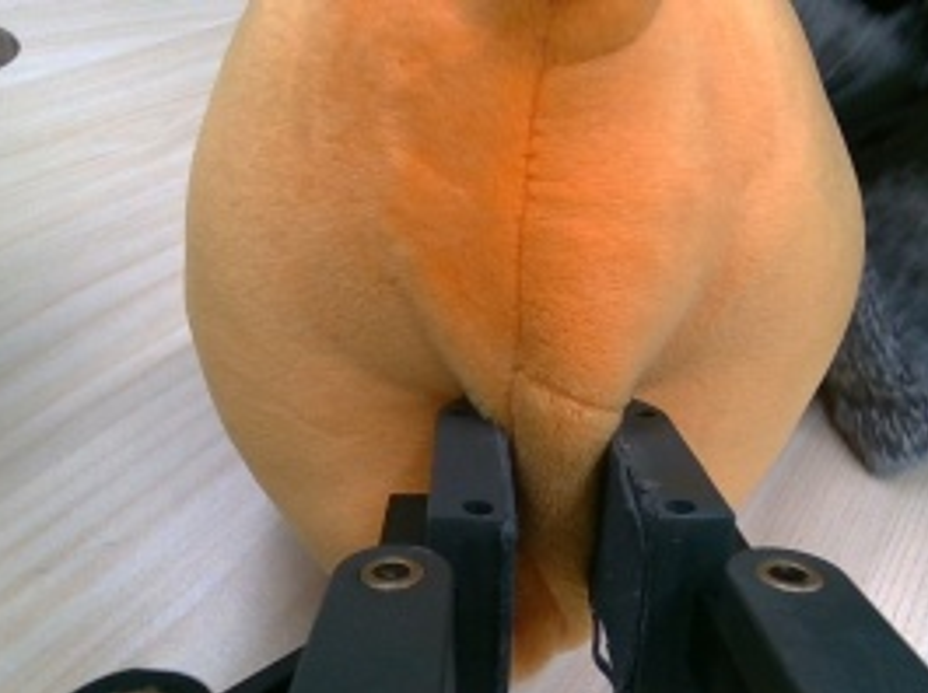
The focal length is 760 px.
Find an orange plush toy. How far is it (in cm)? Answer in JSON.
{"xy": [527, 204], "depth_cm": 8.0}
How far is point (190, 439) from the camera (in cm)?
18.2
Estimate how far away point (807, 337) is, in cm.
10.2
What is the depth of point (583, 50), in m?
0.077
